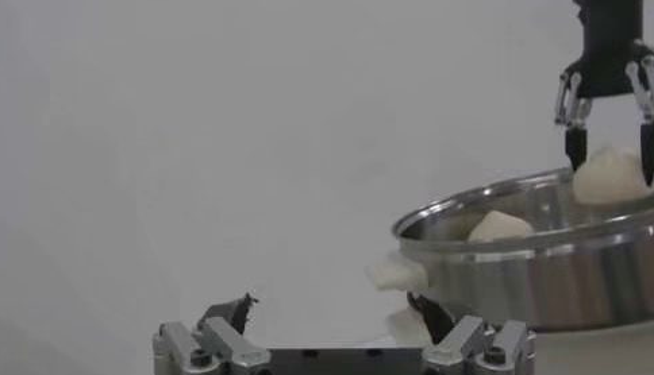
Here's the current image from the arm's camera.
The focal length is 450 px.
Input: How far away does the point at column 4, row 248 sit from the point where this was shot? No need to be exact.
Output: 623 mm
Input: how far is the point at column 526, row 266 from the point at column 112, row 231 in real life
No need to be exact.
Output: 571 mm
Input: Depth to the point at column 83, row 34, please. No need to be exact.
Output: 621 mm
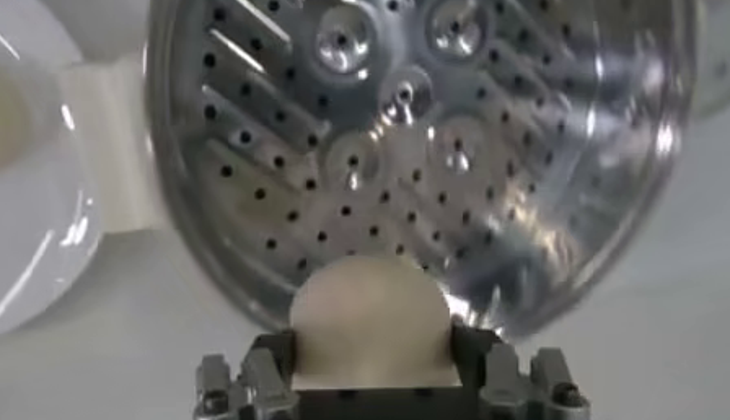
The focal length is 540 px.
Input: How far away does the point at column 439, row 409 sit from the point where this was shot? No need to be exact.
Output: 159 mm
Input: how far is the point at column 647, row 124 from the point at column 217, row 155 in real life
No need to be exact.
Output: 258 mm
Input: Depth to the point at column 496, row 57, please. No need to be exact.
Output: 354 mm
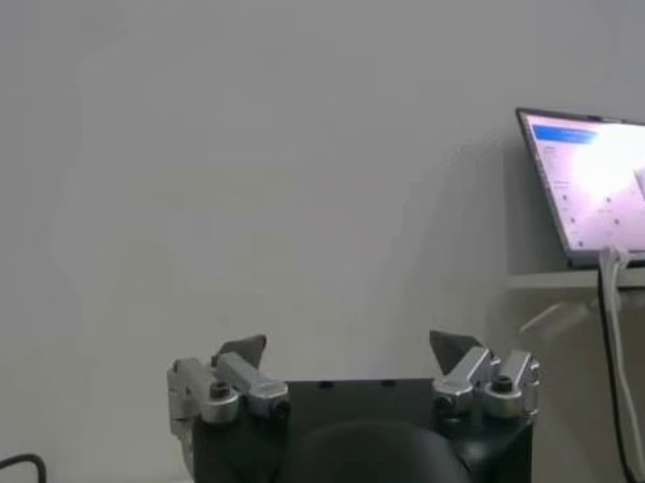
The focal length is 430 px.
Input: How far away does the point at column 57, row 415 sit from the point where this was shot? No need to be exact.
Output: 482 mm
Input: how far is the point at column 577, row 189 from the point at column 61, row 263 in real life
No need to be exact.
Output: 657 mm
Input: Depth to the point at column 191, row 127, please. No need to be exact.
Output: 547 mm
